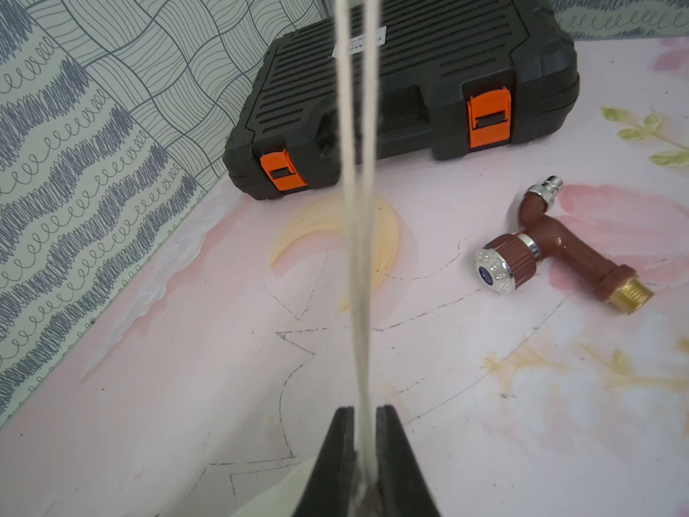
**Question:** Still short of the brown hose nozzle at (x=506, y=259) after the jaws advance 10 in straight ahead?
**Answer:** Nope.

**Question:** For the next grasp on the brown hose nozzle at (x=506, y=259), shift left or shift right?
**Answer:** Right.

